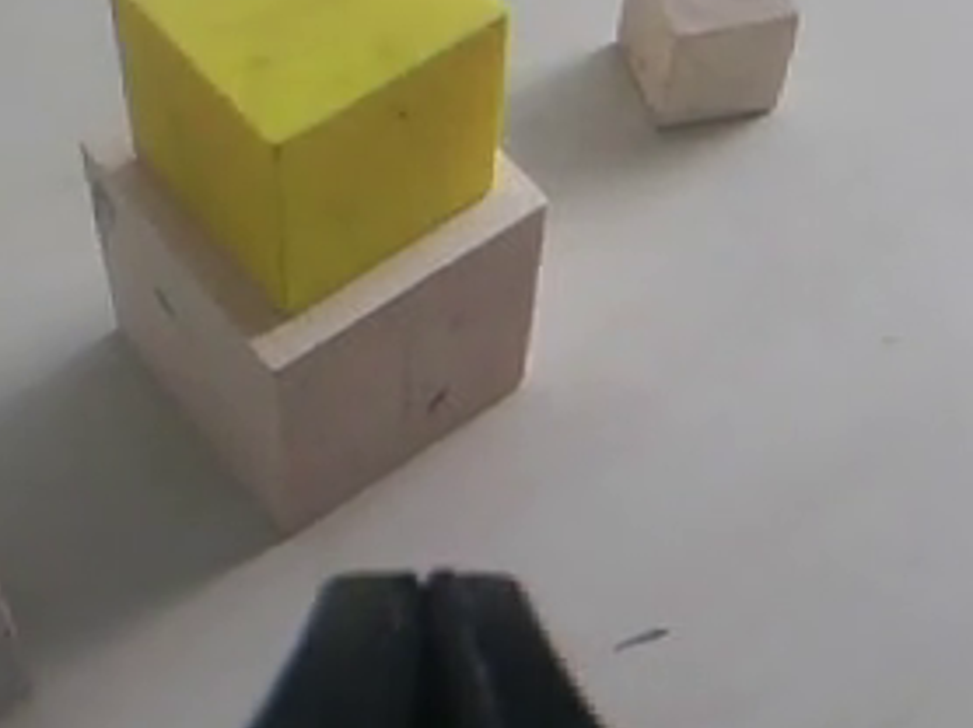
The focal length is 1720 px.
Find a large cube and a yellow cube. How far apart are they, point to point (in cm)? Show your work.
Large cube: at (313, 400), depth ~ 38.6 cm
Yellow cube: at (313, 57), depth ~ 33.9 cm
Gap across the image ~ 7.2 cm
Depth gap = 38.6 - 33.9 = 4.7 cm
Distance = sqrt(gap across the image**2 + depth gap**2) = sqrt(7.2**2 + 4.7**2) = 8.6 cm
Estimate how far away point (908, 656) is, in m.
0.41
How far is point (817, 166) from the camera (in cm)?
50.6
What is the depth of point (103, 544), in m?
0.43
